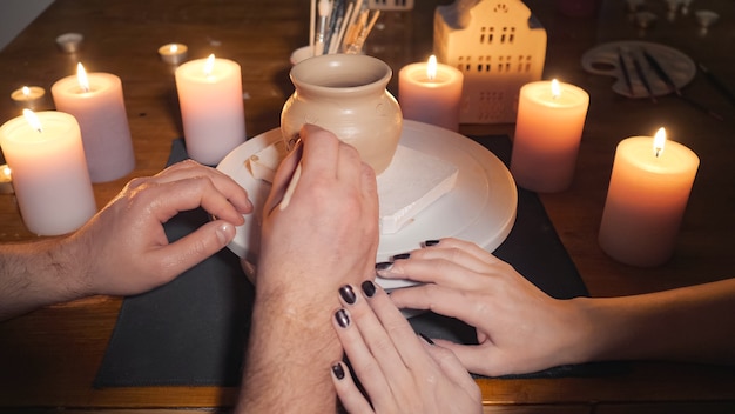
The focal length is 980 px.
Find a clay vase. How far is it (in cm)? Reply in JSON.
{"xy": [346, 105], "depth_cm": 81.1}
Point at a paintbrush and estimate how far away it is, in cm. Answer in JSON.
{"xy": [625, 71], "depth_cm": 117.1}
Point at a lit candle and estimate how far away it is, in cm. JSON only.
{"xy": [646, 199], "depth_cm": 82.8}
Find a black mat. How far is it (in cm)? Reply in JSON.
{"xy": [222, 305], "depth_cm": 80.5}
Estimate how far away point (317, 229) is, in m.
0.732
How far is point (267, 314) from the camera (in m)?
0.726
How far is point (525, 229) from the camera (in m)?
0.887
